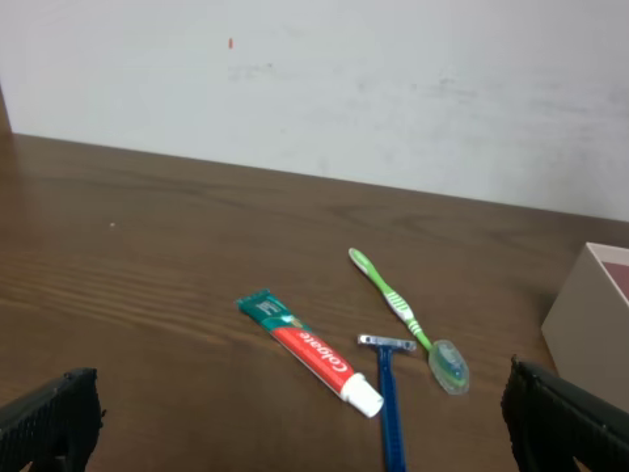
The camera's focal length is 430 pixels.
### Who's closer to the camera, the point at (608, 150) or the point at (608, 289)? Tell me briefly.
The point at (608, 289) is closest.

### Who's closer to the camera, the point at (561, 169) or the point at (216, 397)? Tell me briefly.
The point at (216, 397) is closest.

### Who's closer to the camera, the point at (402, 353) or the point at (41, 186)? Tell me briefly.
The point at (402, 353) is closest.

